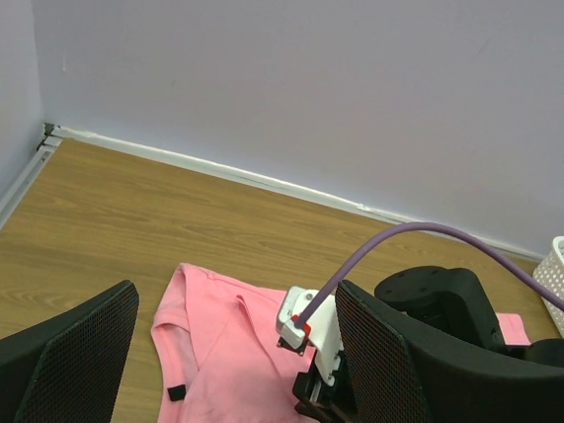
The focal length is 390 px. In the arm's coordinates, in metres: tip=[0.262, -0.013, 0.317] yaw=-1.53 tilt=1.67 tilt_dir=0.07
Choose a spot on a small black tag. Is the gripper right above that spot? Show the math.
Small black tag: at (176, 392)
Going straight down, the gripper lands: below the image
Gap right in the image: about 0.014 m
Gap up in the image: about 0.085 m
Image right, in the arm's axes = (cos(yaw), sin(yaw)) = (cos(-1.53), sin(-1.53)) = (0.041, -0.999)
Image up, in the arm's axes = (-sin(yaw), cos(yaw)) = (0.999, 0.041)
Move = gap right * image right + gap up * image up = 0.014 * (0.041, -0.999) + 0.085 * (0.999, 0.041) = (0.085, -0.011) m
Goal = tip + move = (0.262, -0.013) + (0.085, -0.011) = (0.347, -0.024) m
Distance to move = sqrt(0.085^2 + (-0.011)^2) = 0.086 m
Lined up (within 0.02 m)? 0.086 >= 0.02, so no
